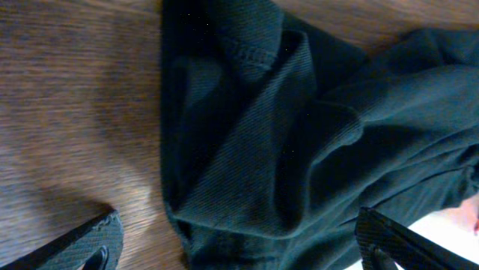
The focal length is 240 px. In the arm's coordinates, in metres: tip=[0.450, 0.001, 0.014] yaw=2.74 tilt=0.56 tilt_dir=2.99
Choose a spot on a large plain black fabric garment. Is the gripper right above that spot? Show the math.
Large plain black fabric garment: at (379, 128)
Where the gripper would land: (237, 221)
Offset right in the picture ≈ 0.128 m
Offset up in the picture ≈ 0.014 m
Picture right, in the arm's axes = (cos(yaw), sin(yaw)) = (cos(2.74), sin(2.74)) = (-0.920, 0.391)
Picture up, in the arm's axes = (-sin(yaw), cos(yaw)) = (-0.391, -0.920)
Move = offset right * picture right + offset up * picture up = 0.128 * (-0.920, 0.391) + 0.014 * (-0.391, -0.920) = (-0.123, 0.037) m
Target = tip + move = (0.450, 0.001) + (-0.123, 0.037) = (0.327, 0.038) m
Length of the move = sqrt((-0.123)^2 + 0.037^2) = 0.128 m
Lined up (within 0.02 m)? 0.128 >= 0.02, so no
